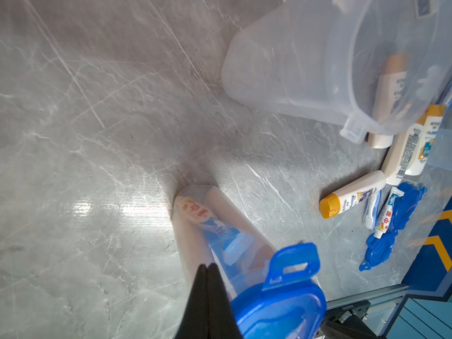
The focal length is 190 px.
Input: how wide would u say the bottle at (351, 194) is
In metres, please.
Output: The bottle at (351, 194): about 0.034 m.
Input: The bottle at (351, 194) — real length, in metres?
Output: around 0.123 m
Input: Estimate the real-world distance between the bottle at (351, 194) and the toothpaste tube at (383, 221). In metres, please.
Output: About 0.171 m apart.
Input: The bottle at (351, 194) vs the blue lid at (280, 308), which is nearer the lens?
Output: The blue lid is in front.
